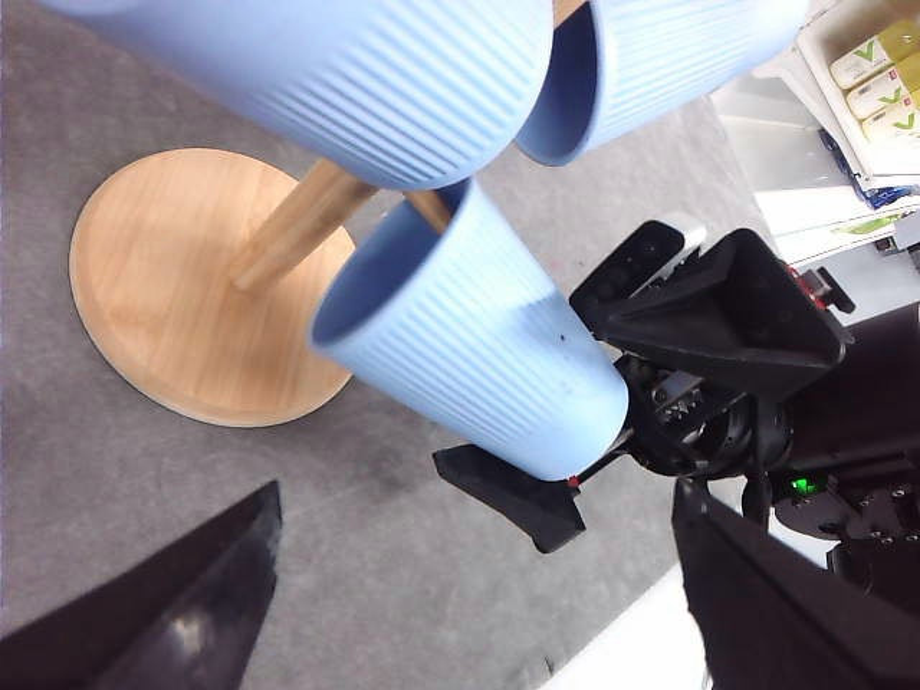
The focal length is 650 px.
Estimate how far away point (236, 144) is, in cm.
37.9
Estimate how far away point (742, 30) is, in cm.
21.1
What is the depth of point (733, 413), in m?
0.263
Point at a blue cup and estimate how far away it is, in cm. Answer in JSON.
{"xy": [452, 322], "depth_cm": 19.5}
